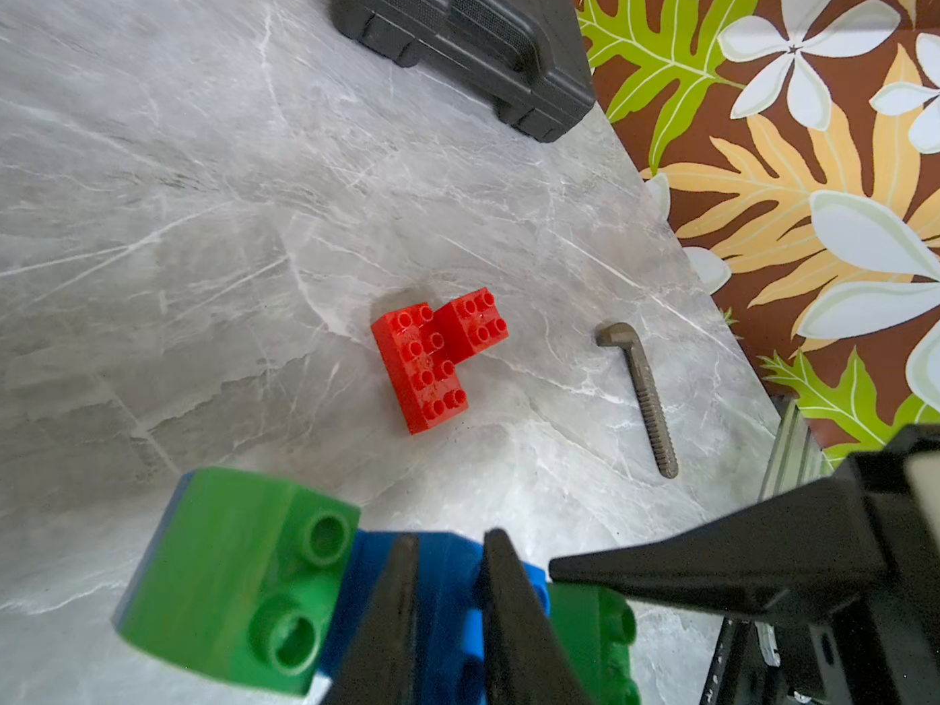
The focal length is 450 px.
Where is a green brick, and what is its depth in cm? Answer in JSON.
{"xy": [232, 591], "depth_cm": 8.2}
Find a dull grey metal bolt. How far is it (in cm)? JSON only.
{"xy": [614, 336], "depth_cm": 38.6}
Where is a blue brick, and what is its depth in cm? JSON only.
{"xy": [452, 687], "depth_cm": 8.8}
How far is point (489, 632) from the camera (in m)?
0.082
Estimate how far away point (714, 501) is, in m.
0.404
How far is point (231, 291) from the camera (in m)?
0.225
